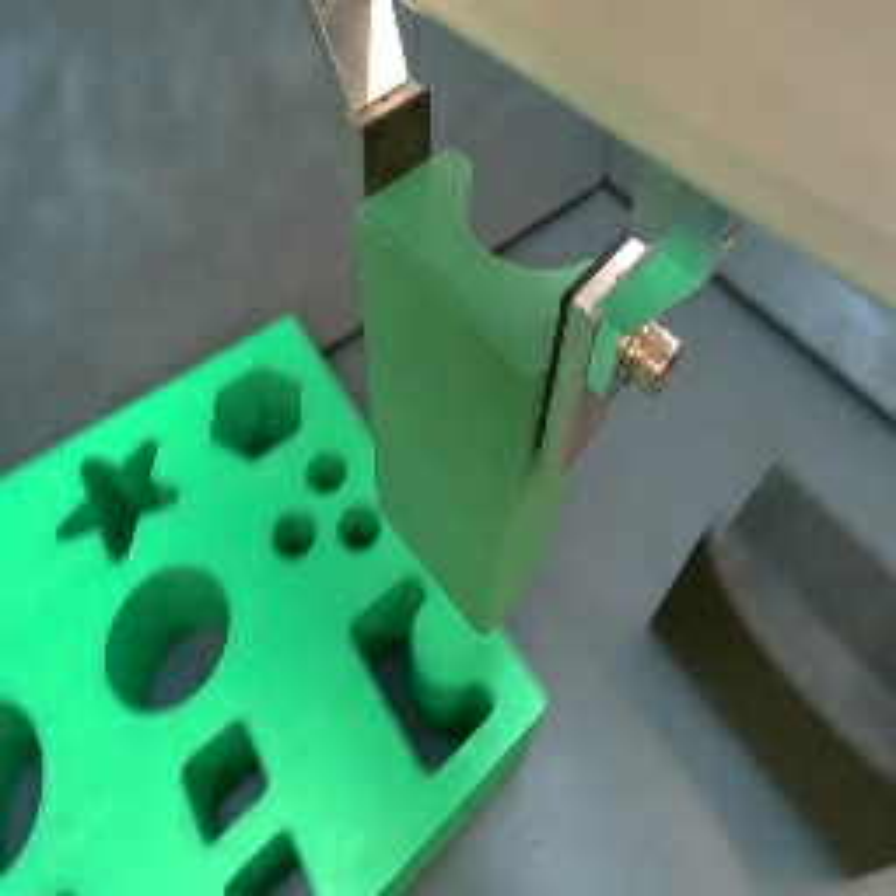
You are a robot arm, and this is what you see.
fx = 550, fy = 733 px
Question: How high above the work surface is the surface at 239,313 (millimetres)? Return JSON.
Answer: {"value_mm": 35}

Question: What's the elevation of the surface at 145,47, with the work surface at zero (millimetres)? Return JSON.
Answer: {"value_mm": 132}

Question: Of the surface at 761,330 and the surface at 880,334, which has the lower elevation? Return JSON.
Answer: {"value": "surface at 761,330"}

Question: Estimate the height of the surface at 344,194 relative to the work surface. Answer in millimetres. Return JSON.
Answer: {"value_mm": 58}

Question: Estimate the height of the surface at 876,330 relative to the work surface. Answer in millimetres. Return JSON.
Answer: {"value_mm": 33}

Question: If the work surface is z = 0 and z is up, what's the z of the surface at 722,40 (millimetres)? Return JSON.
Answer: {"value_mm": 256}

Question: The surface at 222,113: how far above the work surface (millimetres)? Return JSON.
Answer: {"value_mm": 104}

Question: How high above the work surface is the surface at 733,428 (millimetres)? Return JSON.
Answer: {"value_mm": 0}

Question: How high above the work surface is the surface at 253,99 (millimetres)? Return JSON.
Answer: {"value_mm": 104}

